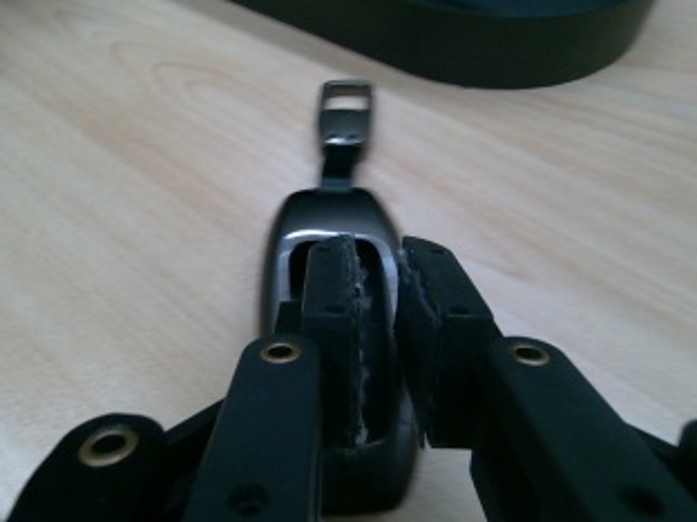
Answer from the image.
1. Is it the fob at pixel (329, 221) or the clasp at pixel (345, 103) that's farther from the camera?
clasp
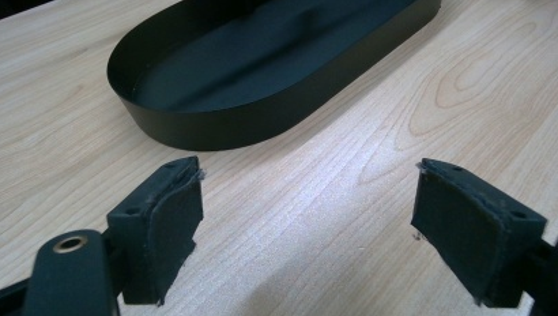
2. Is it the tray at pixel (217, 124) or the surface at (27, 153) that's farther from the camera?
surface at (27, 153)
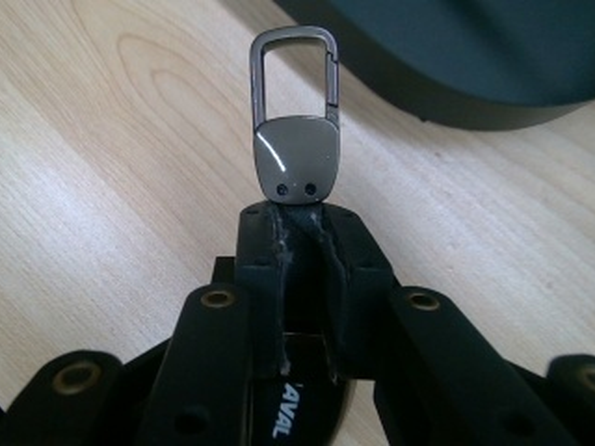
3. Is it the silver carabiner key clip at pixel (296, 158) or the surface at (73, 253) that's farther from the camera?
surface at (73, 253)
